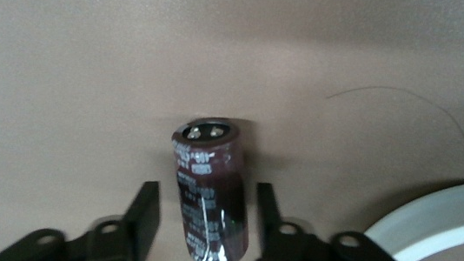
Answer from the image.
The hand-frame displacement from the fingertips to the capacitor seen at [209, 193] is 0.003 m right, 0.019 m up and 0.022 m back.
